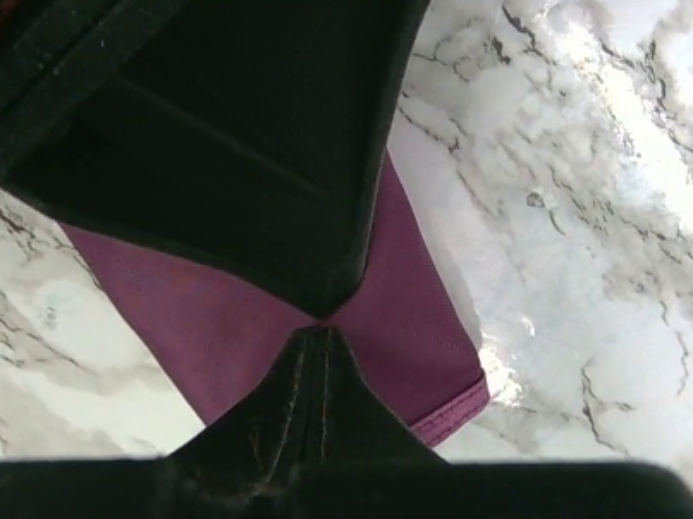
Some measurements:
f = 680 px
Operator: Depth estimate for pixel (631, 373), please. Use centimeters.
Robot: 18.3 cm
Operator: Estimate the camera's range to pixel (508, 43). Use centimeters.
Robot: 15.2 cm
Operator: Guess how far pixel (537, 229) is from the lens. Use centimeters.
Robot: 16.9 cm
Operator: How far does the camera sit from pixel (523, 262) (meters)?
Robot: 0.173 m
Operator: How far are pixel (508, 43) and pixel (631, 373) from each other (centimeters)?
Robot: 9.5 cm
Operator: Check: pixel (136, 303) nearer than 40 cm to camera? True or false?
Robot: true
